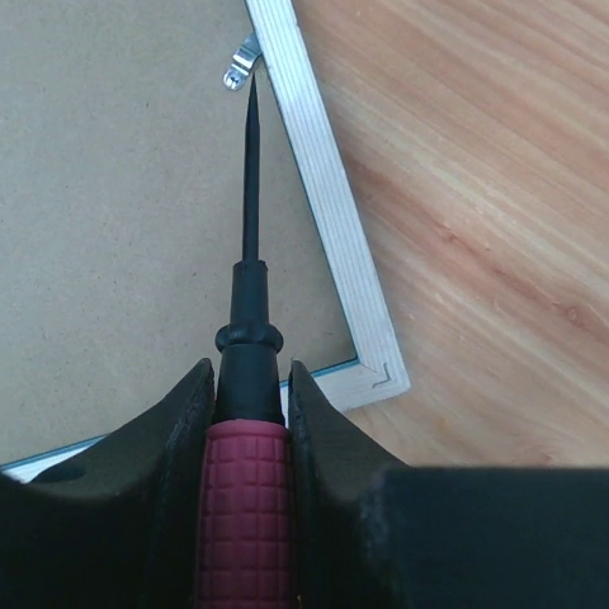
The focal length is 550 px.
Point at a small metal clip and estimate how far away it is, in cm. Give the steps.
Location: (246, 53)
Edge pixels: (228, 88), (256, 39)
Span in the image = sqrt((256 - 228)**2 + (88 - 39)**2) = 56 px
Physical span ~ 2.1 cm
Distance from the camera = focal length * physical span / span in the image = 550 * 2.1 / 56 = 20.6 cm
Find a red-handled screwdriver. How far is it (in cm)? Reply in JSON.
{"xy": [244, 525], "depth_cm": 10.4}
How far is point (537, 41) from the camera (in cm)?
20.2
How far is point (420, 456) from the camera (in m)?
0.210
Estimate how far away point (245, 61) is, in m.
0.203
